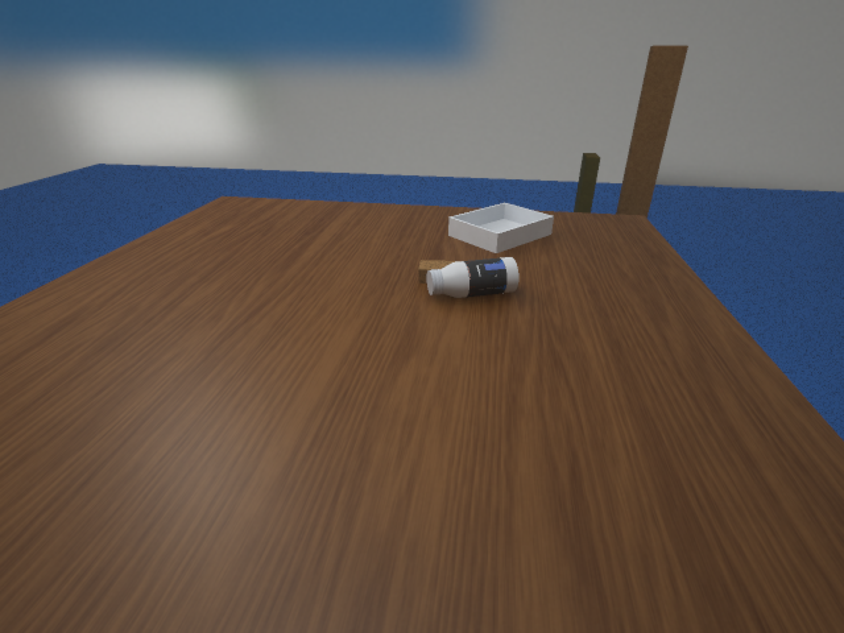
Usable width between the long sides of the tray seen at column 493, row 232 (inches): 3.9
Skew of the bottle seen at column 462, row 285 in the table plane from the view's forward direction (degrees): 76
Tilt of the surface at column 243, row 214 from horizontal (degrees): 0
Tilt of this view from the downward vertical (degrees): 61
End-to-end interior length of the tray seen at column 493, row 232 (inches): 5.1
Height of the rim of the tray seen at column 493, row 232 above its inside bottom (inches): 1.1
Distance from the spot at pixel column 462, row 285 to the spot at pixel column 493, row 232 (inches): 7.1
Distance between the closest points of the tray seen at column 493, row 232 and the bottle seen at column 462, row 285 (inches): 4.2
